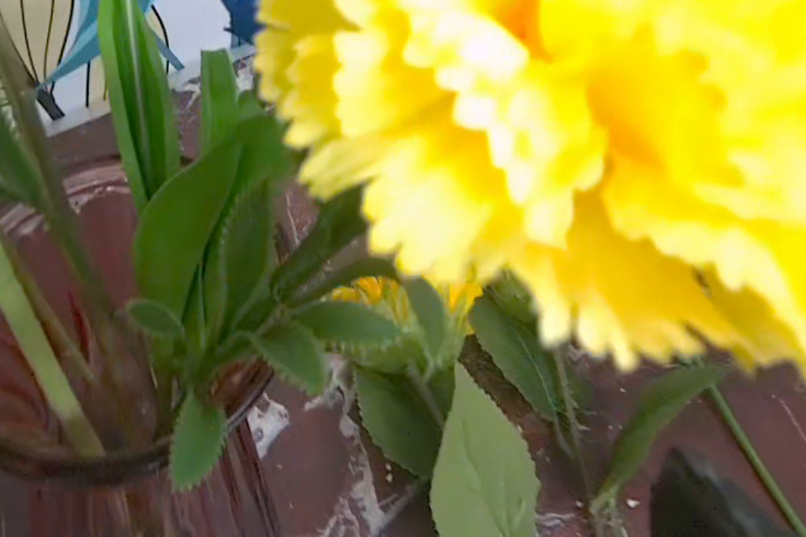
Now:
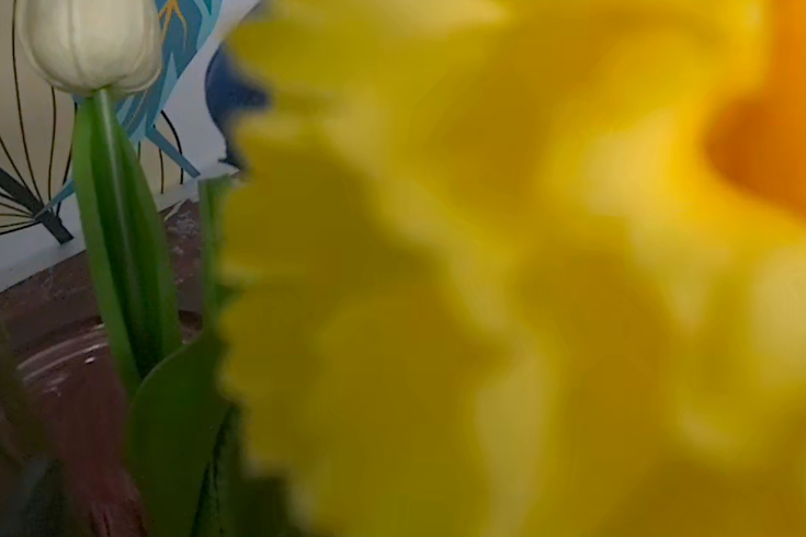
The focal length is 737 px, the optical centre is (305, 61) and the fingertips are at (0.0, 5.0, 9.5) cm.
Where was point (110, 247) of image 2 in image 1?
[127, 100]
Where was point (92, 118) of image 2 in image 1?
out of view
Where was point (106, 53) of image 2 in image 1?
out of view
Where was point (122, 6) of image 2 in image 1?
out of view
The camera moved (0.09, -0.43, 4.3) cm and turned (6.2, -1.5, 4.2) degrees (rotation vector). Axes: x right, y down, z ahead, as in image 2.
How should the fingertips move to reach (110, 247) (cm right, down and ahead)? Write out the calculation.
Same point in image 1: (127, 100)
Lens distortion: small, but non-square pixels can throw off triangulation
Estimated depth: about 18.3 cm
Right of the camera: about -4.9 cm
Down from the camera: about 4.3 cm
From the fingertips = (right, down, depth) - fingertips = (-4.9, 4.3, 18.3) - (0.0, 5.0, 9.5) = (-4.9, -0.7, 8.8) cm
Would closing now pinch that exact spot? no
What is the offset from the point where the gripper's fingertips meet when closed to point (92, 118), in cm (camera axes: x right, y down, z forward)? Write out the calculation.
Same point in image 1: out of view, so can't triangulate
Estimated depth: about 19.2 cm
Right of the camera = (x - centre x) * depth / focal length = (92 - 305) * 19.2 / 737 = -5.5 cm
Down from the camera = (y - centre y) * depth / focal length = (118 - 61) * 19.2 / 737 = 1.5 cm
From the fingertips = (right, down, depth) - fingertips = (-5.5, 1.5, 19.2) - (0.0, 5.0, 9.5) = (-5.5, -3.5, 9.7) cm
Would closing now pinch that exact spot? no
